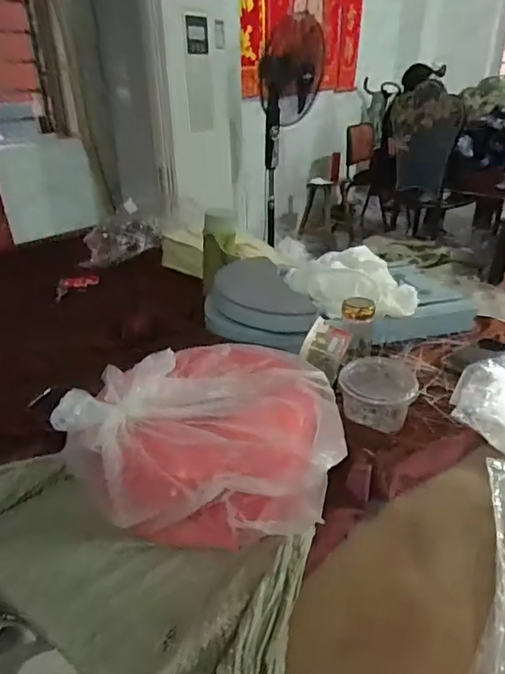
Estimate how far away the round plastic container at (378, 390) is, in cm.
77.1
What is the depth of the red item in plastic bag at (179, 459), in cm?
62.9
